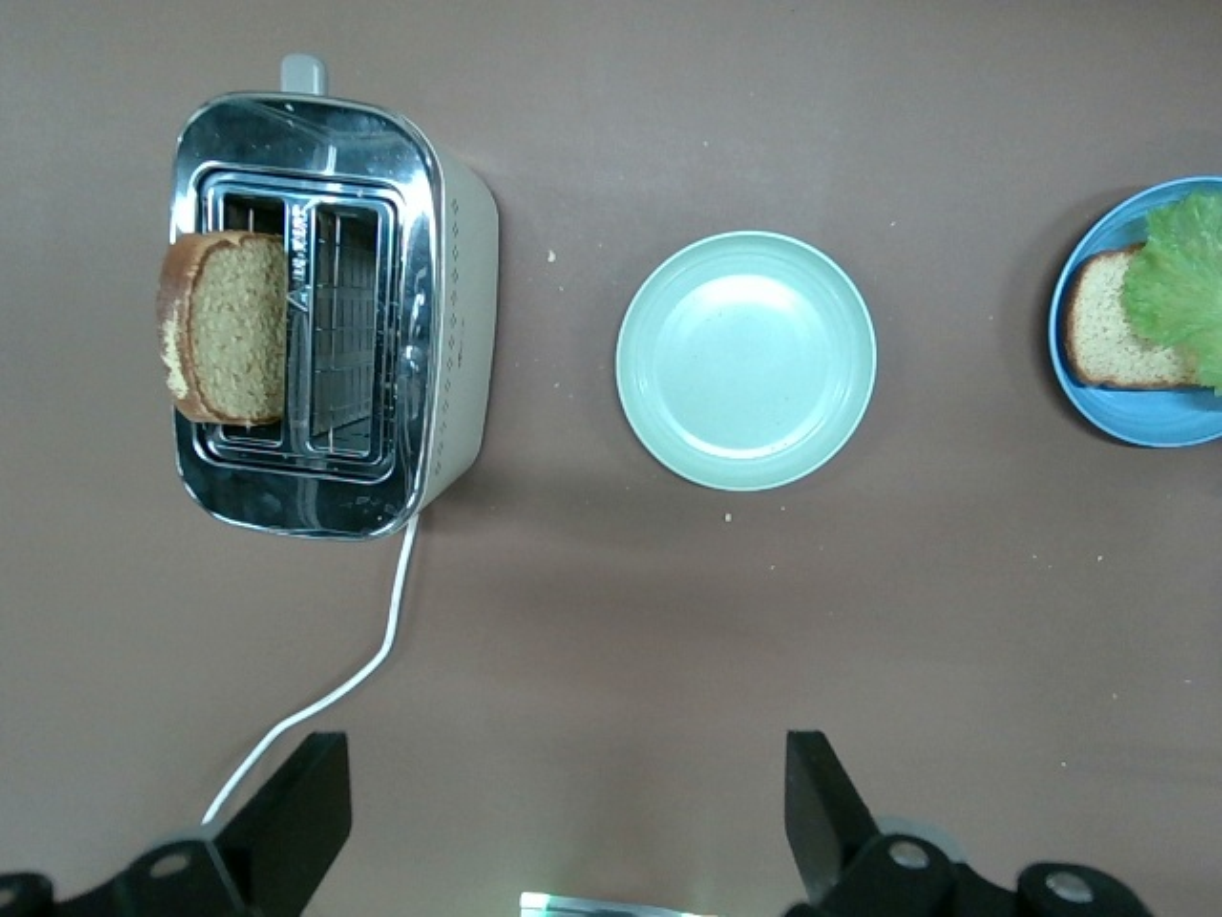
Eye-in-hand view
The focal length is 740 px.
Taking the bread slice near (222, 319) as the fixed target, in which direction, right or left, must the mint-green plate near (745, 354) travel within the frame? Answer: left
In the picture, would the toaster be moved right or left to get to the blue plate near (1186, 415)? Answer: right
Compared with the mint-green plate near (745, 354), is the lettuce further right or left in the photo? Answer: right
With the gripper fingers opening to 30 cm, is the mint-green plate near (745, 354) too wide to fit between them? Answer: no
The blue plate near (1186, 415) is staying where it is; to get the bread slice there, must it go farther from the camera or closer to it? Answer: farther
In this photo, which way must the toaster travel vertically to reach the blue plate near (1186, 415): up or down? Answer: down
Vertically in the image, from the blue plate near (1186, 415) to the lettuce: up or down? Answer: up
